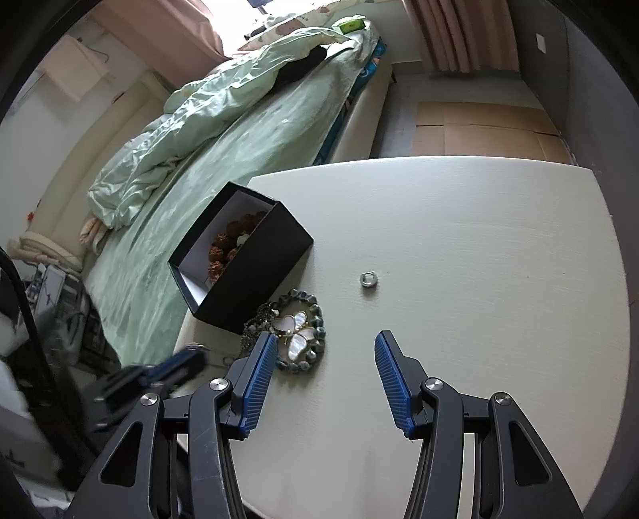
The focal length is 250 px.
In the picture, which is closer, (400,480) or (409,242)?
(400,480)

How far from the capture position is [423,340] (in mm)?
146

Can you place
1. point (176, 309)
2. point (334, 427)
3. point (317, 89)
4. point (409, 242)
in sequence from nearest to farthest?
point (334, 427)
point (409, 242)
point (176, 309)
point (317, 89)

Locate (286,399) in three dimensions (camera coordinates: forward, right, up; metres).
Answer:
(0.169, -0.027, -0.095)

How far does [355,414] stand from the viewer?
14.4cm

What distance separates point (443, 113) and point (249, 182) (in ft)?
3.241

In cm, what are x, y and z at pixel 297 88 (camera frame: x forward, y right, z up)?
(47.5, -6.2, 45.6)

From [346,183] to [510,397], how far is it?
0.752 feet

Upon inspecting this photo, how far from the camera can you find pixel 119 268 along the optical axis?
52.0cm

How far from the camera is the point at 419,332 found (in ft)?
0.491

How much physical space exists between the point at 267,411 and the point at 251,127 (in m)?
0.537

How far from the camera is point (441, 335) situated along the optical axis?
14.2 cm

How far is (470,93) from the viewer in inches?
31.79

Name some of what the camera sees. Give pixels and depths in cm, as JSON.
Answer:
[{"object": "black box", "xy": [255, 272], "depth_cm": 19.4}, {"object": "pale counter", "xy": [459, 223], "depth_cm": 16.7}]

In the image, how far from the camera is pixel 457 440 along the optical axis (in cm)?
5.0

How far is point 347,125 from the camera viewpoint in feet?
1.972

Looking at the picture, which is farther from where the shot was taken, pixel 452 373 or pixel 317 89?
pixel 317 89

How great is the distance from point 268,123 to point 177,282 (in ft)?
1.291
